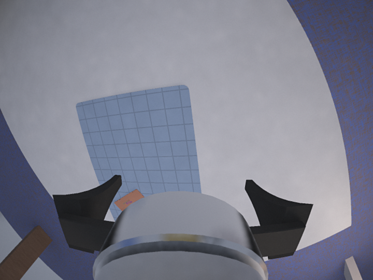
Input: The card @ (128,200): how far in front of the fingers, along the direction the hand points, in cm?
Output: 21.5 centimetres
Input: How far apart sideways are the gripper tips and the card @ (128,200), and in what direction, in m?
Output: Left: 0.123 metres
